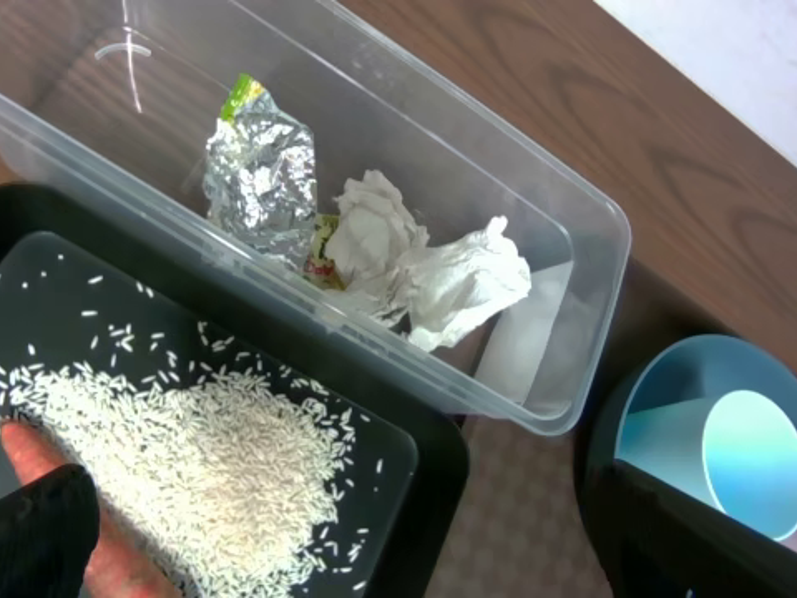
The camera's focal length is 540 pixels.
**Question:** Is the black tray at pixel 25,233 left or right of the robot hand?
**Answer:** Horizontally, the black tray at pixel 25,233 is offset from the gripper to the left.

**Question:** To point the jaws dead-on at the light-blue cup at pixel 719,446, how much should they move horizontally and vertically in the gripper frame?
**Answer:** To center the light-blue cup at pixel 719,446 on the tool axis, the gripper moves 22.5 cm to the right and 14.3 cm down.

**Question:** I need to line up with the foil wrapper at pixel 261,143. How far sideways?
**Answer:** For the fingers to line up with the foil wrapper at pixel 261,143, the hand should shift 4.0 cm to the left.

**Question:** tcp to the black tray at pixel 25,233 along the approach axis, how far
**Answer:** Along where the gripper points, the separation between its tips and the black tray at pixel 25,233 is 18.5 cm.

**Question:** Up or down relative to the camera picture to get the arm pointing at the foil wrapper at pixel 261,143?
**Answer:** In the gripper's camera frame, the direction toward the foil wrapper at pixel 261,143 is up.

